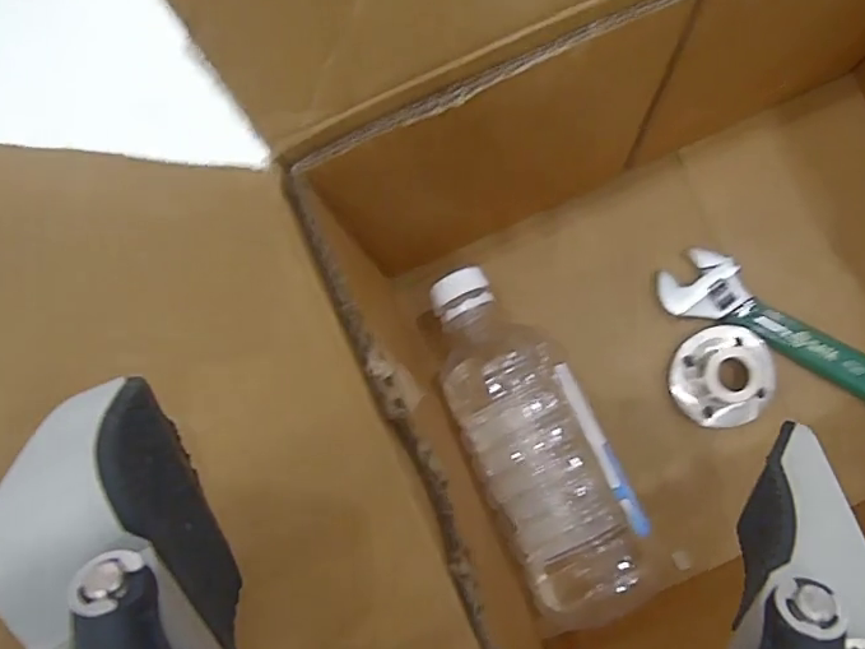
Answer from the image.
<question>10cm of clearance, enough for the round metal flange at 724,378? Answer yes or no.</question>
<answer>yes</answer>
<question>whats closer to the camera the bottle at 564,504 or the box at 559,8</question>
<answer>the box</answer>
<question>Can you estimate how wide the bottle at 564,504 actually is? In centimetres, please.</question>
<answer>6.0cm</answer>
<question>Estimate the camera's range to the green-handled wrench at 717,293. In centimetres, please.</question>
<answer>33.6cm</answer>
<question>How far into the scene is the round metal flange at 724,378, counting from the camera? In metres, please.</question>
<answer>0.338m</answer>
